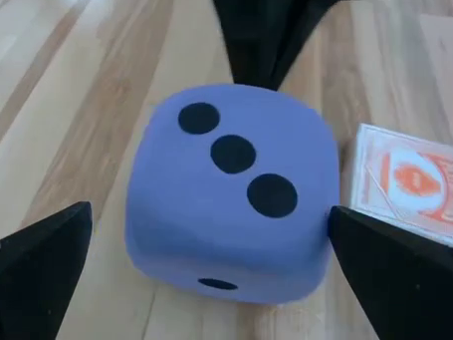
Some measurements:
Quick one: in the image, is the card @ (421,184) right of the purple die @ (233,186) or left of it?
a: left
b: right
b

Does the card @ (421,184) lie farther from the camera than the purple die @ (233,186), or closer to it?
a: farther
b: closer
a

